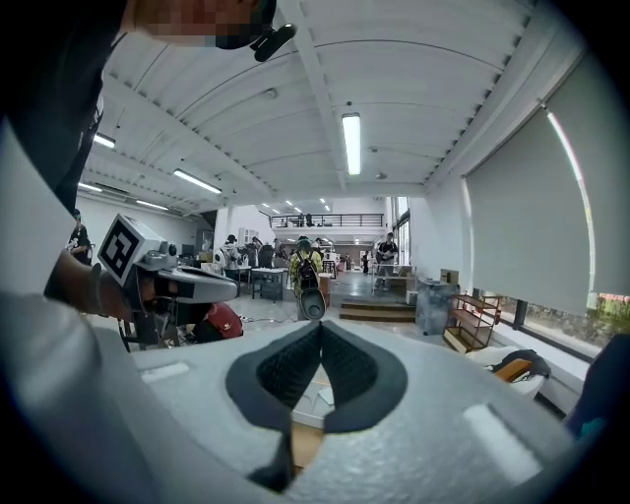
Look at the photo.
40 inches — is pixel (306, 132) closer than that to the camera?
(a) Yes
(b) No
b
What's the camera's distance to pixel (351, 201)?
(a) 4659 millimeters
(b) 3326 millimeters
a
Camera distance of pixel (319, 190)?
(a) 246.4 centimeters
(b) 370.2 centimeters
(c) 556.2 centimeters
b
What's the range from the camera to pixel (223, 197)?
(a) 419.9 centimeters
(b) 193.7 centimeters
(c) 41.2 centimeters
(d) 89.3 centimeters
a
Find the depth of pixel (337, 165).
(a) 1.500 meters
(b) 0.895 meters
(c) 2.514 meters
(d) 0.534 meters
c
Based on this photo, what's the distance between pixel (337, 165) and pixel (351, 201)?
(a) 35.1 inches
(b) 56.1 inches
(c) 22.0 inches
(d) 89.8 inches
d
